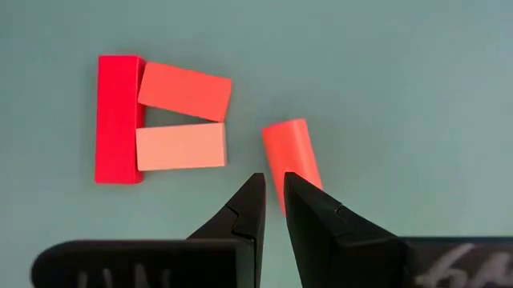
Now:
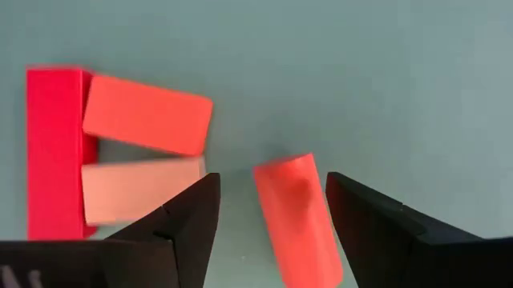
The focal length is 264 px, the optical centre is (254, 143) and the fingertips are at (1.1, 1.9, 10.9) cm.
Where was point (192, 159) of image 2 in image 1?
[217, 124]
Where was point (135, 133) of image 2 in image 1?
[176, 104]
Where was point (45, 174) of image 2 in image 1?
[109, 133]
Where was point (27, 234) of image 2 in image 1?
[94, 179]
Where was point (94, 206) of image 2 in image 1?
[144, 158]
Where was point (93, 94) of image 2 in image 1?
[146, 76]
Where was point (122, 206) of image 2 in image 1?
[165, 157]
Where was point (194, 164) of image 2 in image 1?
[218, 127]
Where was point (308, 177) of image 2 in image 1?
[300, 136]
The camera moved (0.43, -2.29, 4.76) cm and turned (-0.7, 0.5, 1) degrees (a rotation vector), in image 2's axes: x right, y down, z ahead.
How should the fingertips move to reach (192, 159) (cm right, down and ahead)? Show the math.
Same point in image 1: (217, 124)
Lens distortion: small
With the camera's turn undone = (217, 124) rotated by (0.7, -0.5, -1) degrees = (214, 121)
Parallax in y = 121 - 159 = -38 px
Pixels from centre = 121 - 143 = -22 px
Depth = (focal length · move down - pixels from centre · move ahead) / parallax = (264 · (-2.29) - (-22) · 4.76) / (-38) = (-604.56 - (-104.72)) / (-38) = -499.84 / (-38) = 13.2 cm
Right of the camera = (x - centre x) · depth / focal length = (192 - 254) · 13.2 / 264 = -3.1 cm
Down from the camera = (y - centre y) · depth / focal length = (159 - 143) · 13.2 / 264 = 0.8 cm
Offset = (right, down, depth) - fingertips = (-3.1, 0.8, 13.2) - (1.1, 1.9, 10.9) = (-4.2, -1.1, 2.3) cm
Between the fingers? no
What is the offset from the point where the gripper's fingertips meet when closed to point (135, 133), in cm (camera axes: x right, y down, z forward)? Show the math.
Same point in image 1: (176, 104)
Lens distortion: small
With the camera's turn undone = (176, 104) rotated by (0.7, -0.5, -1) degrees = (173, 102)
Parallax in x = 173 - 135 = 38 px
Pixels from centre = 173 - 254 = -81 px
Depth = (focal length · move right - pixels from centre · move ahead) / parallax = (264 · 0.43 - (-81) · 4.76) / 38 = (113.52 - (-385.56)) / 38 = 499.08 / 38 = 13.1 cm
Right of the camera = (x - centre x) · depth / focal length = (135 - 254) · 13.1 / 264 = -5.9 cm
Down from the camera = (y - centre y) · depth / focal length = (133 - 143) · 13.1 / 264 = -0.5 cm
Offset = (right, down, depth) - fingertips = (-5.9, -0.5, 13.1) - (1.1, 1.9, 10.9) = (-7.0, -2.4, 2.2) cm
Between the fingers? no
